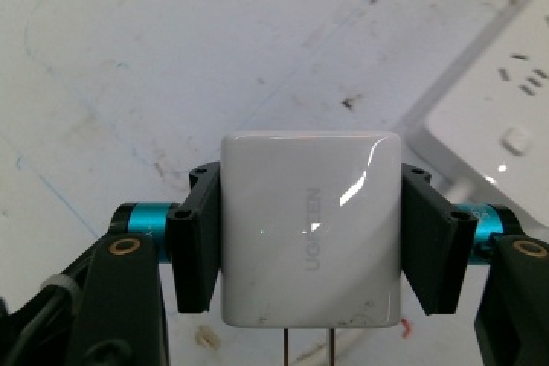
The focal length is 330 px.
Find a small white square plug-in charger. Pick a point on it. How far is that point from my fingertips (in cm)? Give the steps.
Where the fingertips would meet: pixel (306, 201), depth ≈ 11.2 cm
Small white square plug-in charger: pixel (327, 270), depth ≈ 8.6 cm
Ahead = object depth - fingertip depth = 8.6 - 11.2 = -2.6 cm
Right of the fingertips ≈ 0.3 cm
Down from the fingertips ≈ 1.6 cm
Total distance = √(ahead² + right² + down²) = √((-2.6)² + 0.3² + 1.6²) = 3.1 cm
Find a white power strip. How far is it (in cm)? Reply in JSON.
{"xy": [505, 133], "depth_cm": 17.2}
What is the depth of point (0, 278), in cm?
20.0
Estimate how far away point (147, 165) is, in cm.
20.9
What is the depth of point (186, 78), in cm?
22.1
